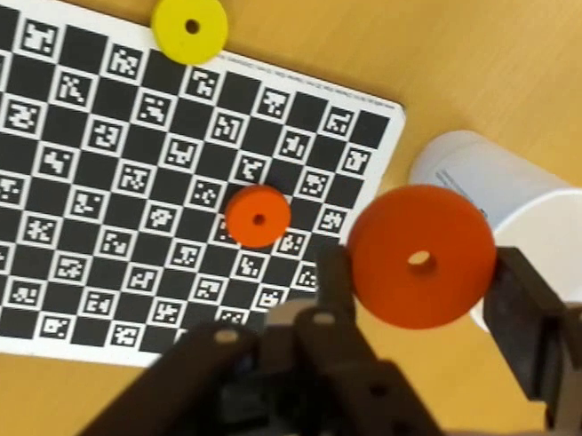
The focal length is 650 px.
Input: Compared with point [390, 435], is point [343, 17] closer to the camera?
A: Yes B: No
Output: B
Input: I'd like to know the distance between point [175, 402] and the checkerboard @ [15, 169].
A: 72.7cm B: 51.9cm C: 37.1cm D: 26.5cm
Output: D
Input: Tell me how far into the scene the checkerboard @ [15, 169] sits, measured from the camera.
A: 33.1cm B: 130.0cm C: 16.7cm D: 65.6cm
Output: A
Input: Point [354, 58] closer than 20cm to the lens?
A: Yes B: No
Output: B
Input: Who is nearer to the camera, point [387, 238] or point [175, 402]?
A: point [387, 238] B: point [175, 402]
Output: B
